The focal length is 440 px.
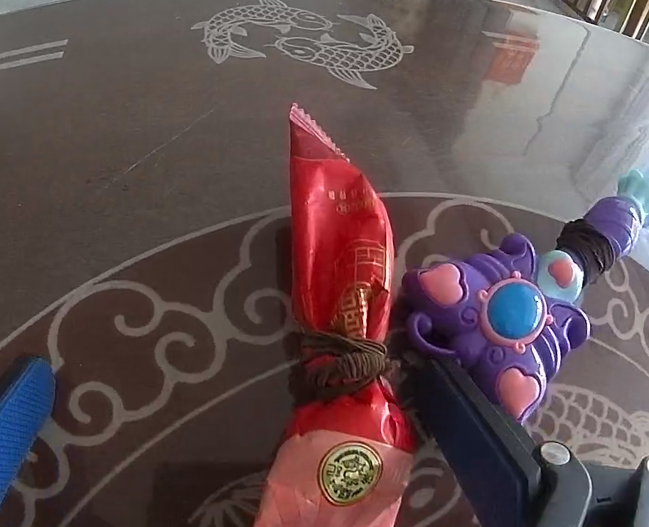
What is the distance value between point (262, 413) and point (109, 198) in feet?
0.270

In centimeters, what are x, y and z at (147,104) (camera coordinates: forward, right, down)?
(15.1, -6.7, -6.2)

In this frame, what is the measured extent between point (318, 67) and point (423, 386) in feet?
0.457

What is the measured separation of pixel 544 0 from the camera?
169.6cm

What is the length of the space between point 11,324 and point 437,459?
121 millimetres

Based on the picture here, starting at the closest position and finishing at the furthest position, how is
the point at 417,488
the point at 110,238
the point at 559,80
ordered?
the point at 417,488 < the point at 110,238 < the point at 559,80

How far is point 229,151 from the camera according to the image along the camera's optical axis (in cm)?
14.4

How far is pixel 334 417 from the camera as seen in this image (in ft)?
0.285

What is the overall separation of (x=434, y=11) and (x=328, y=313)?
22.4cm

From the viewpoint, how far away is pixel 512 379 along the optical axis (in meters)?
0.101

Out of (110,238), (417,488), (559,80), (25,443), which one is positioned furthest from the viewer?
(559,80)

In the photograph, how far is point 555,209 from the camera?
0.158 m

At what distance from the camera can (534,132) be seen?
18.2 cm

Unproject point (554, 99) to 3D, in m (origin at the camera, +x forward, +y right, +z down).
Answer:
(0.202, 0.129, -0.084)

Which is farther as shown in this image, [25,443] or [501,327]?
[501,327]

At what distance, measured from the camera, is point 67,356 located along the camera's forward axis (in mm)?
98

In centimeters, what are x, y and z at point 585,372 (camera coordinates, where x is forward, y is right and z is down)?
(12.2, 8.7, 3.6)

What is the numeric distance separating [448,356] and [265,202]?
72 mm

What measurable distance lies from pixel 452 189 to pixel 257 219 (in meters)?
0.071

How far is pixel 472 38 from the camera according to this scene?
22.2 centimetres

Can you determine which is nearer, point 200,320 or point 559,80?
point 200,320

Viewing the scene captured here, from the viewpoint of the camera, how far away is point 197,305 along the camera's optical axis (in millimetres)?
113
